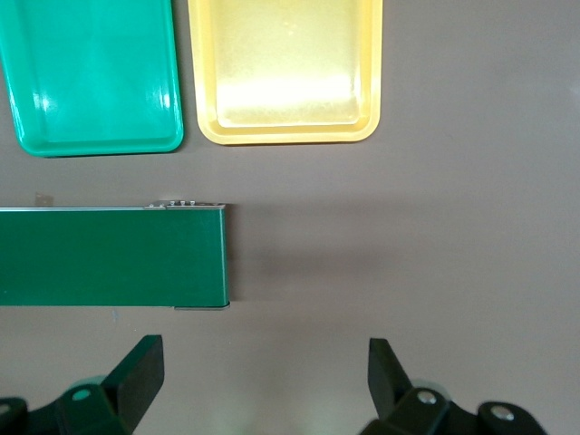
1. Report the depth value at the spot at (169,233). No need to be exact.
506 millimetres.
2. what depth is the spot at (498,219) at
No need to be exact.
560 millimetres.
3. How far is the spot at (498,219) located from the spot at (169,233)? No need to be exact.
514 millimetres.
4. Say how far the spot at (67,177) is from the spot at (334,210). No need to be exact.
432 millimetres.
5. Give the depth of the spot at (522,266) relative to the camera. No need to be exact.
576 millimetres.
